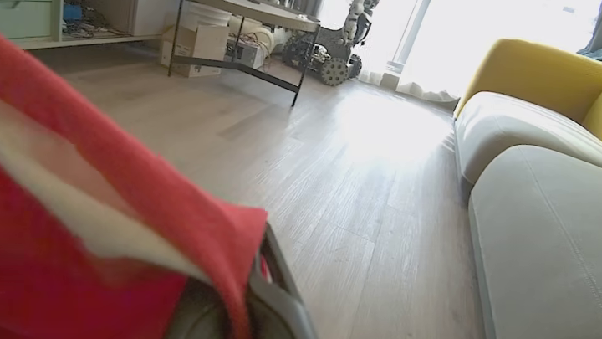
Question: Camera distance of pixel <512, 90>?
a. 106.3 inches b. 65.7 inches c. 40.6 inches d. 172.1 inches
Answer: a.

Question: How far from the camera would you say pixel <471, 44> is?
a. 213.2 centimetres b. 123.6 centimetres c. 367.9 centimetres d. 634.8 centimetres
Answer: c.

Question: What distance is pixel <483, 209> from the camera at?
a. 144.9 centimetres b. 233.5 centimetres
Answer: a.

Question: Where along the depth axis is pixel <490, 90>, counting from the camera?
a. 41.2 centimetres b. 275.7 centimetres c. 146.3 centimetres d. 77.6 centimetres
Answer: b.

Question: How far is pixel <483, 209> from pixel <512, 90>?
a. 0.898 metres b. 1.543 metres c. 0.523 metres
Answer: b.

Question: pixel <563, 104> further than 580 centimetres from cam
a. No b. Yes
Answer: a.

